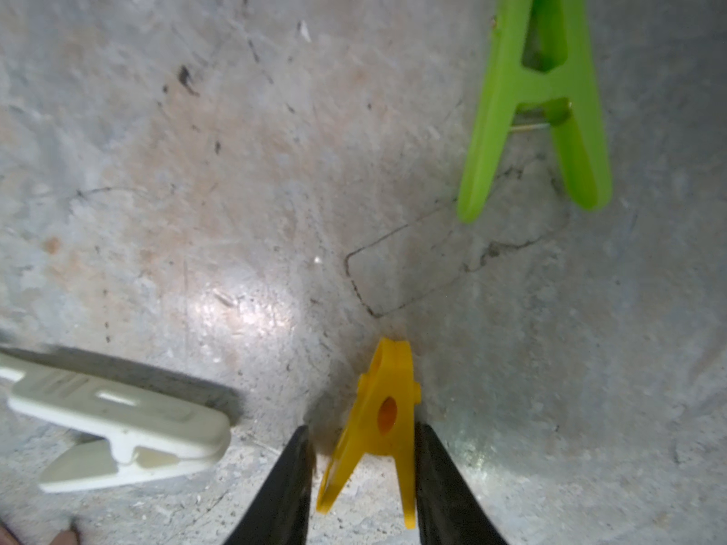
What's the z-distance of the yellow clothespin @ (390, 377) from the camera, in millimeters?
81 millimeters.

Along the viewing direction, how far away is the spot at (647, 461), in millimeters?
100 millimeters.

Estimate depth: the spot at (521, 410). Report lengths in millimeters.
95 millimeters.

